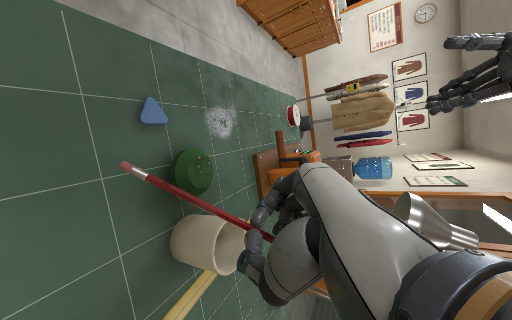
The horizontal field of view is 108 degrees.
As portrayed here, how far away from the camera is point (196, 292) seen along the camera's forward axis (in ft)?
1.075

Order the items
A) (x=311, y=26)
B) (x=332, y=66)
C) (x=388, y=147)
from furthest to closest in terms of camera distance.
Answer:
1. (x=332, y=66)
2. (x=388, y=147)
3. (x=311, y=26)

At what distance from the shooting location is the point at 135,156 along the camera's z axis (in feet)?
0.855

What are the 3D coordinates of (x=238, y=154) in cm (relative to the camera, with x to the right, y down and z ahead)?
(-4.4, -1.4, 47.3)

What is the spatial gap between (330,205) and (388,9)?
16.990ft

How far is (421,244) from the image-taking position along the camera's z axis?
0.065m

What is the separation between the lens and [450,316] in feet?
0.145

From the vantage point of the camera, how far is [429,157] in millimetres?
3086

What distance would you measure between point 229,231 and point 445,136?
190.04 inches

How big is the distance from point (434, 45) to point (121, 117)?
5.035m

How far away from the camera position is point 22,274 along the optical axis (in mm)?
169

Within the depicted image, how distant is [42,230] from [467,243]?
0.641m

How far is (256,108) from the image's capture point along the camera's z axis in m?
0.574

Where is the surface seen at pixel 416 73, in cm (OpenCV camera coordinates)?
(303.9, -163.8, 353.4)

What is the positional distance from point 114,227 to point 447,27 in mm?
5220

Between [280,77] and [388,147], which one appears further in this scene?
[388,147]

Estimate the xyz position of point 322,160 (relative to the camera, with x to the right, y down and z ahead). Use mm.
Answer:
(866, 7, 2430)

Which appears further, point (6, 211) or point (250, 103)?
point (250, 103)

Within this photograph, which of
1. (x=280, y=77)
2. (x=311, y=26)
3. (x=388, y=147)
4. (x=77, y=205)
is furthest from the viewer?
(x=388, y=147)

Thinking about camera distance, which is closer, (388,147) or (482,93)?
(482,93)

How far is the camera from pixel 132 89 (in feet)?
0.866

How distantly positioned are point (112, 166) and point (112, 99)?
0.087 meters

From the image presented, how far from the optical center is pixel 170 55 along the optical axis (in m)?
0.322
